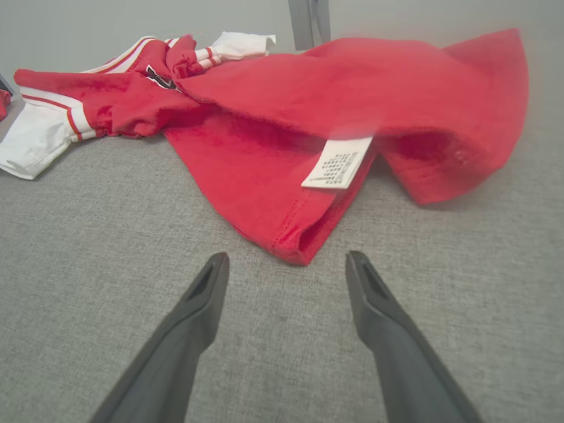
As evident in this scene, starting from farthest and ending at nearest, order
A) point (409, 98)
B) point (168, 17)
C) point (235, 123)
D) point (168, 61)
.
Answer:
point (168, 17), point (168, 61), point (235, 123), point (409, 98)

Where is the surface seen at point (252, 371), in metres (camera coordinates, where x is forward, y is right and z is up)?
(0.104, -0.011, -0.060)

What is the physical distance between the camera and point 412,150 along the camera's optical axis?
0.431ft

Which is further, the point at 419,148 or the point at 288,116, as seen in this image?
the point at 288,116

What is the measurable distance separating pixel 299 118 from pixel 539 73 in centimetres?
19.2

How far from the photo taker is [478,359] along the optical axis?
0.302 ft

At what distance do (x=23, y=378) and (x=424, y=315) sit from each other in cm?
17.7

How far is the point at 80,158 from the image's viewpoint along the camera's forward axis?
231mm

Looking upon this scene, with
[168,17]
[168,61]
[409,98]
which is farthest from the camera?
[168,17]

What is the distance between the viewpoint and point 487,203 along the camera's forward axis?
13.2cm

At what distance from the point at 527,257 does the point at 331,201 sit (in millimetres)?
81

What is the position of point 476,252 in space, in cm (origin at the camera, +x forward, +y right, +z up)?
(11.6, 8.0, -1.7)

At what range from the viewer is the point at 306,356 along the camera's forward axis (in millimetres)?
103

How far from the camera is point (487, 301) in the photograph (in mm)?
103

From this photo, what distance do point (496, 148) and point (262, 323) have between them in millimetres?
114

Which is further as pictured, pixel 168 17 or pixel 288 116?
pixel 168 17

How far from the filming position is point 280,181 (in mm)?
151

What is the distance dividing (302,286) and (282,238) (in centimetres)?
2.2

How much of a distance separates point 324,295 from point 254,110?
11.1 centimetres

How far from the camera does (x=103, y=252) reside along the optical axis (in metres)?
0.158

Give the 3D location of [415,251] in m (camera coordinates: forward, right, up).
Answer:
(0.122, 0.057, -0.017)

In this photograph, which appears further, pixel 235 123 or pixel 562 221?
pixel 235 123

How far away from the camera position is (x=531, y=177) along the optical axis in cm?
13.8
